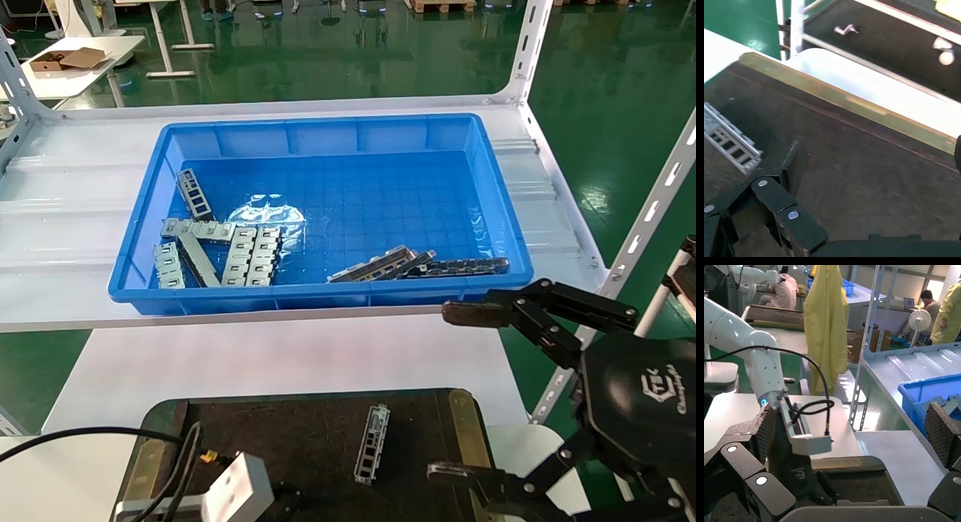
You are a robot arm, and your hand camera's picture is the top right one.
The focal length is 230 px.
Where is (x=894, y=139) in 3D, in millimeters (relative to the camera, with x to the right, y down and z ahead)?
(109, 18, 397)

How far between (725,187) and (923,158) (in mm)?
299

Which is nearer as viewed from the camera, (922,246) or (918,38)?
(922,246)

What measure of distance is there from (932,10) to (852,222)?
82.8cm

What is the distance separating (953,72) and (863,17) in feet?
2.14

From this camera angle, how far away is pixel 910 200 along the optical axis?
333 millimetres

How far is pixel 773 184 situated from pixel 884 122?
0.33 metres

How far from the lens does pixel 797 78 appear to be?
0.45m

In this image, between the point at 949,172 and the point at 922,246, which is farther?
the point at 949,172

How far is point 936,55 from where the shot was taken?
4.234 ft

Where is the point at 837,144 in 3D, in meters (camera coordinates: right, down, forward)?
(0.009, 0.026, 0.380)

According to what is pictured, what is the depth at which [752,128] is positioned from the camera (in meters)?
0.39

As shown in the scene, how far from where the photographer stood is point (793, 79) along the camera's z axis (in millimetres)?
451

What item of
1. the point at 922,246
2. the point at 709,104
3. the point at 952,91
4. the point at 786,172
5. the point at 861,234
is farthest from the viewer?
the point at 952,91

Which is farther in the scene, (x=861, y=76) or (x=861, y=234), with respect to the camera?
(x=861, y=76)

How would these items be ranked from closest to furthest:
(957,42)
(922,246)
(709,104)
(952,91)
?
(922,246) → (709,104) → (957,42) → (952,91)

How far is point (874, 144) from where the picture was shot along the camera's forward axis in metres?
0.39

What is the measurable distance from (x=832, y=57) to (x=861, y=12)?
3.583ft

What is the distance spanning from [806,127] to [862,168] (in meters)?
0.11

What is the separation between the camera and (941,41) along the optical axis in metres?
1.31

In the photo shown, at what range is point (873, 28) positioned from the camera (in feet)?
4.53

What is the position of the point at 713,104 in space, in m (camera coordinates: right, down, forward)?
(-0.192, -0.039, 0.412)

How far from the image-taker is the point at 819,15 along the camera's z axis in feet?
4.57
